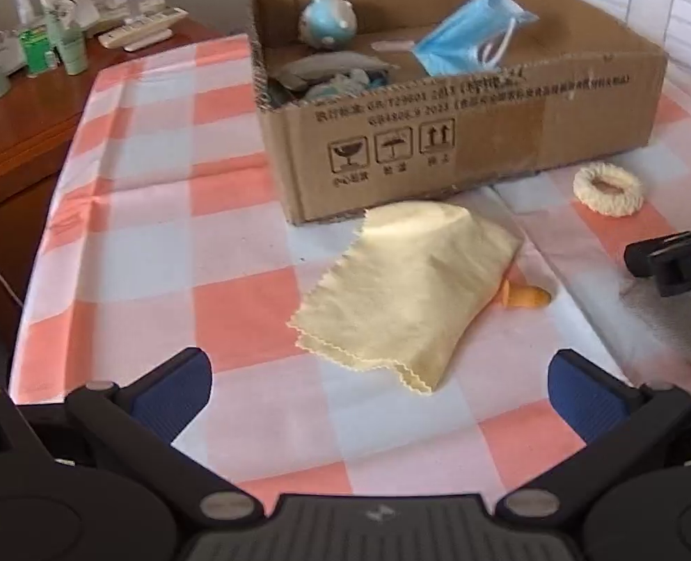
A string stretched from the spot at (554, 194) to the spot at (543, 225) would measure 31 millimeters.
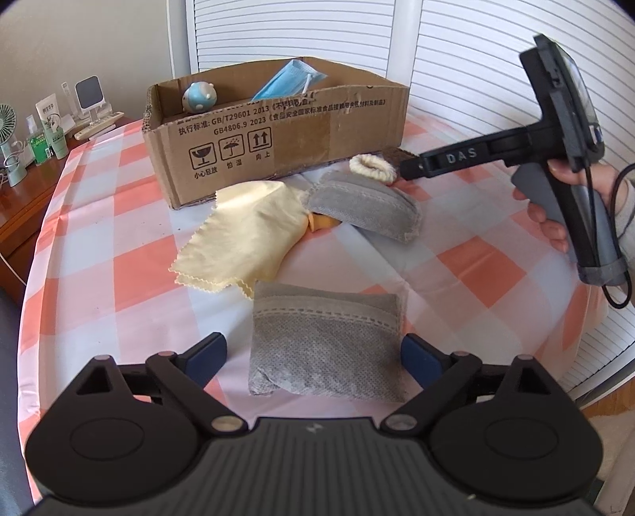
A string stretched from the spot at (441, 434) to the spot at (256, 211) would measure 184 millimeters.
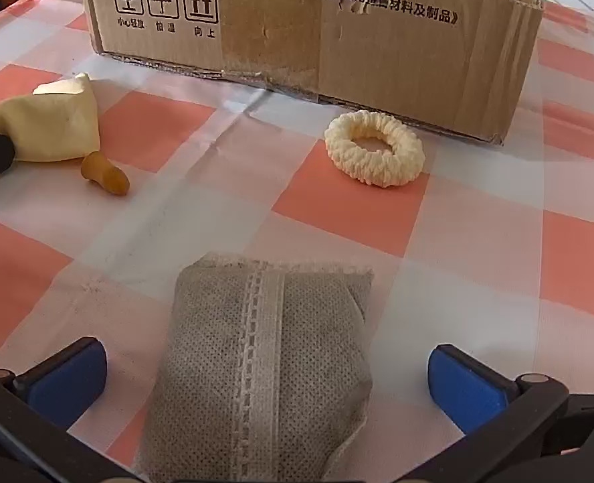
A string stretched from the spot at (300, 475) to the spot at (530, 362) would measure 88 millimeters.
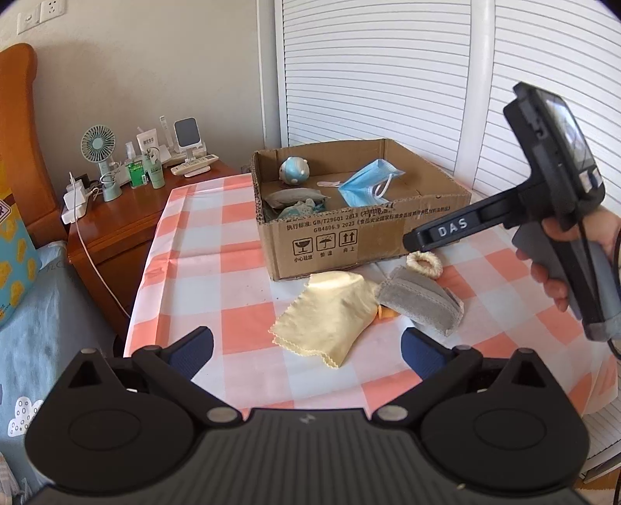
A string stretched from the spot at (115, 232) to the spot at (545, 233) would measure 683 millimeters.
